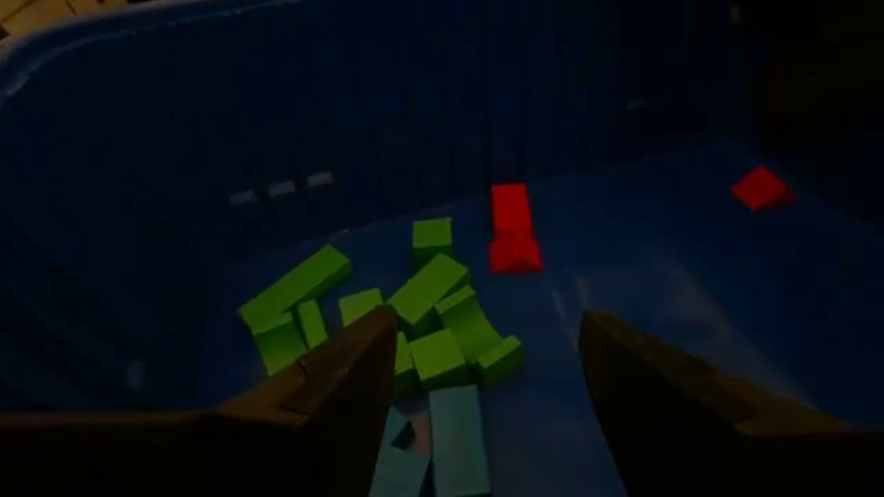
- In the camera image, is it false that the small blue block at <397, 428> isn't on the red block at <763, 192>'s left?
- yes
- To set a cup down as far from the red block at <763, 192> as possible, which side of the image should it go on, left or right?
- left
